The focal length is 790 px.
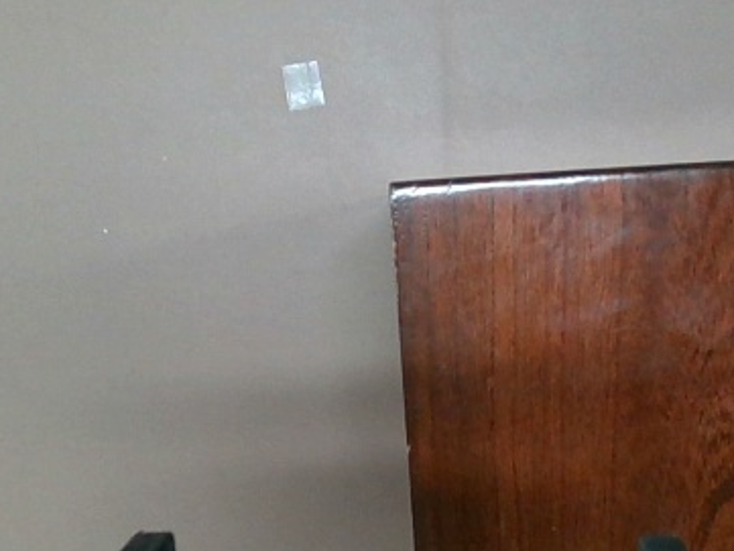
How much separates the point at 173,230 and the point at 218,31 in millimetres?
136

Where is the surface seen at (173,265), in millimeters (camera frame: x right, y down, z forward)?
(-131, -6, 547)

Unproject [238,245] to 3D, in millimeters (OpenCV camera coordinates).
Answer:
(-86, -20, 544)

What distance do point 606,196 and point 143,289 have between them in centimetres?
34.3

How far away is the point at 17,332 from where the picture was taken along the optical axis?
55.7 cm

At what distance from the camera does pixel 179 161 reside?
54.2cm

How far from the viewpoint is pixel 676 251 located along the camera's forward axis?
32.1cm

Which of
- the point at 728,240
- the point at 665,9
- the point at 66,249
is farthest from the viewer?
the point at 66,249

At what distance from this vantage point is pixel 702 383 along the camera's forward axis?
0.325m

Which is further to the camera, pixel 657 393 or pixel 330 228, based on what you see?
pixel 330 228

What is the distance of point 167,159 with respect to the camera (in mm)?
542

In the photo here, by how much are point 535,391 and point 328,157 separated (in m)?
0.262

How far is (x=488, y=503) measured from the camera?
13.14 inches

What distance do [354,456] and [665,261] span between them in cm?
29.5

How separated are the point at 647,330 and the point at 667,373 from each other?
0.021 meters

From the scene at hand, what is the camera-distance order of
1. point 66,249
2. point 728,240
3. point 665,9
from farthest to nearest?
point 66,249, point 665,9, point 728,240

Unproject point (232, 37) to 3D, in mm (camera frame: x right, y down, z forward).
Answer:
(-88, -158, 534)

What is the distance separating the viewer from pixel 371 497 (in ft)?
1.807

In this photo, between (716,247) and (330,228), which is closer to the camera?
(716,247)

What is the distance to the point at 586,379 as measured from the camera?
327mm

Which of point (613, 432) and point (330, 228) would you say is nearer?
point (613, 432)

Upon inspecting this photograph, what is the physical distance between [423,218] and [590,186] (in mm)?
70

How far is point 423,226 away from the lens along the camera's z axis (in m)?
0.326
